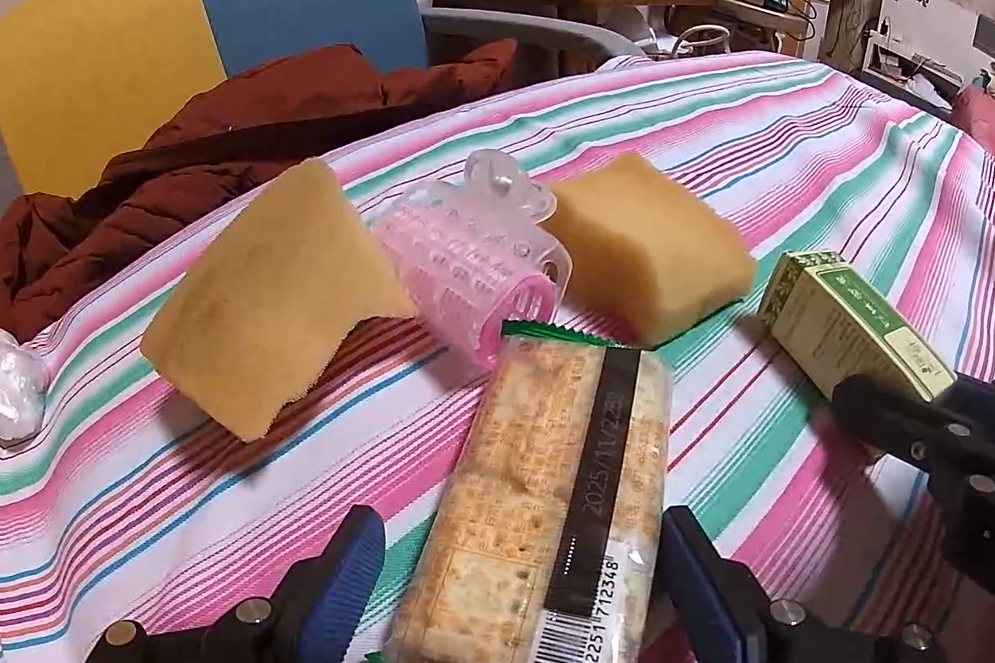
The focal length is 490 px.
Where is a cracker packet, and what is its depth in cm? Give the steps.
Location: (536, 519)
Edges: (443, 490), (656, 556)
Span in the image = √((656 - 443)² + (556 - 490)²) = 223 px
True span ≈ 5.0 cm
Distance from the camera = focal length × true span / span in the image = 490 × 5.0 / 223 = 11.0 cm
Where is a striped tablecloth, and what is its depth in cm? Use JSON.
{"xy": [887, 198], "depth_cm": 23.3}
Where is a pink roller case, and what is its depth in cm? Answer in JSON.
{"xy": [481, 256], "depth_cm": 13.8}
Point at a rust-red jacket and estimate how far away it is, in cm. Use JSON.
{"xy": [157, 191], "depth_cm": 29.2}
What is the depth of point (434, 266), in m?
0.136
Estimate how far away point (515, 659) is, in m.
0.083
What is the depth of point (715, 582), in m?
0.082
